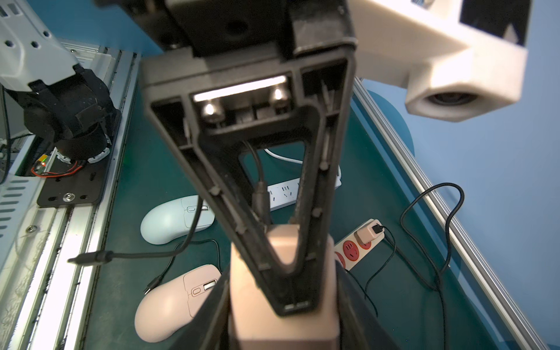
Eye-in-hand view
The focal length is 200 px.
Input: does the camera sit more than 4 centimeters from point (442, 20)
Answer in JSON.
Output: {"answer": true}
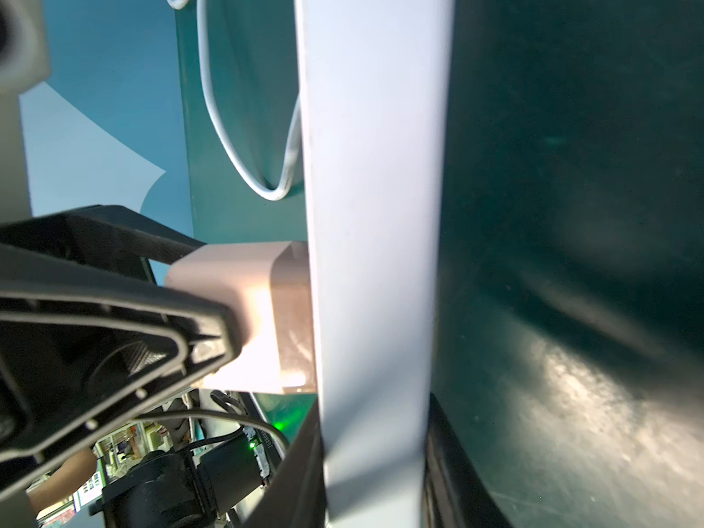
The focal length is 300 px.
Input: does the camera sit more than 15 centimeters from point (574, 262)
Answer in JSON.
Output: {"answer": false}
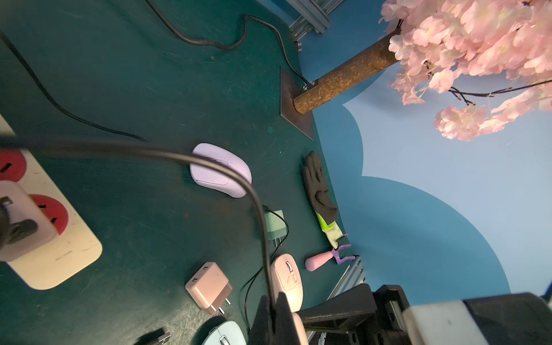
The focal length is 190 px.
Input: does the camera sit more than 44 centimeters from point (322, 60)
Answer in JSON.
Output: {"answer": true}
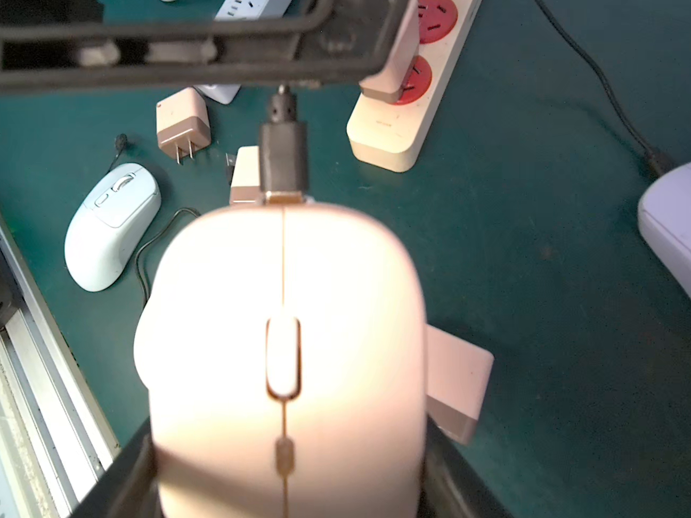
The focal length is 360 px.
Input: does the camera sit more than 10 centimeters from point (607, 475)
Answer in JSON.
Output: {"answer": true}
